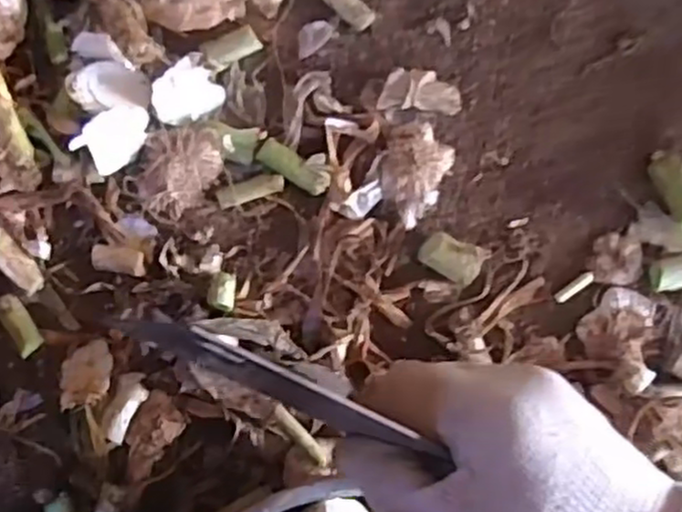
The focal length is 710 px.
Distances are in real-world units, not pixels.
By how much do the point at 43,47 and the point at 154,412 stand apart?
0.736 ft

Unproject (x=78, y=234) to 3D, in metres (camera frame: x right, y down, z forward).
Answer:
(-0.162, -0.014, 0.422)

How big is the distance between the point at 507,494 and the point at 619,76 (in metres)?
0.31

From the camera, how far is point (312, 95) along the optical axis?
439 mm

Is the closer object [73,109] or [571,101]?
[73,109]

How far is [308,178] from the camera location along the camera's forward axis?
0.43 metres

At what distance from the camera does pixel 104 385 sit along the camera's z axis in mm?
400

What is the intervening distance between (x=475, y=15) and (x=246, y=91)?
0.14 m

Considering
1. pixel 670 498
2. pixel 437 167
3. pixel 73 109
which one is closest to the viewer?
pixel 670 498

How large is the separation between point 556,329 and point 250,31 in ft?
0.82

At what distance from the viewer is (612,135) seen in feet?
1.53

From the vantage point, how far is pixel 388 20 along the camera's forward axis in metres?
0.45

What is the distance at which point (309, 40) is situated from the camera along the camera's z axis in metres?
0.44

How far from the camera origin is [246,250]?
435mm

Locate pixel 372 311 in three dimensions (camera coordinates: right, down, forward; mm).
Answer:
(15, 35, 441)

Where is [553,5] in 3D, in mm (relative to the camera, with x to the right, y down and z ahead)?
(111, -135, 465)

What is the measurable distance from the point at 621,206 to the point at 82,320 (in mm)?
325

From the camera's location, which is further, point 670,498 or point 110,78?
point 110,78

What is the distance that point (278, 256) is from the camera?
1.433ft

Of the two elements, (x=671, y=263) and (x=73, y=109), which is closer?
(x=73, y=109)

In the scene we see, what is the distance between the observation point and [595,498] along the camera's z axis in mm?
238

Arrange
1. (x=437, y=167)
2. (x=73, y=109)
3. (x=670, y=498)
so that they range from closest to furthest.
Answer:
(x=670, y=498)
(x=73, y=109)
(x=437, y=167)
